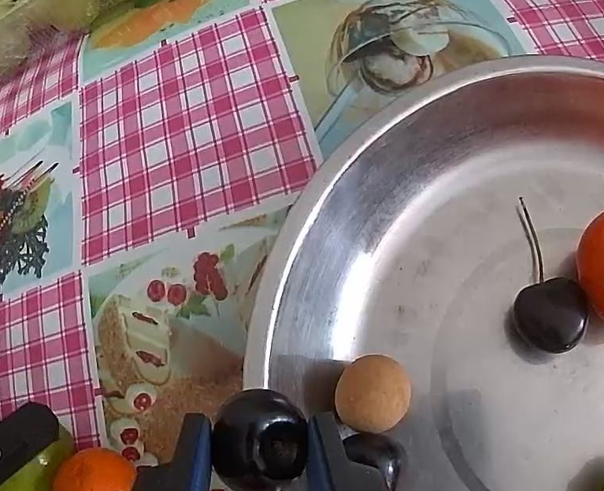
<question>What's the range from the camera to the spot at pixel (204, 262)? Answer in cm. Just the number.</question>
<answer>20.8</answer>
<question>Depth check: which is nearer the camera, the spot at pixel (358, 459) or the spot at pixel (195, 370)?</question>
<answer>spot at pixel (358, 459)</answer>
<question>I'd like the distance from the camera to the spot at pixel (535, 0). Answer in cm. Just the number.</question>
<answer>21.8</answer>
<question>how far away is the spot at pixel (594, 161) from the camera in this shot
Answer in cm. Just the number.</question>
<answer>17.7</answer>
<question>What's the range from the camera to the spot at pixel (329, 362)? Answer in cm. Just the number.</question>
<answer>17.2</answer>
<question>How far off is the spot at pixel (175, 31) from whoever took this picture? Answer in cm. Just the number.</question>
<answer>26.8</answer>
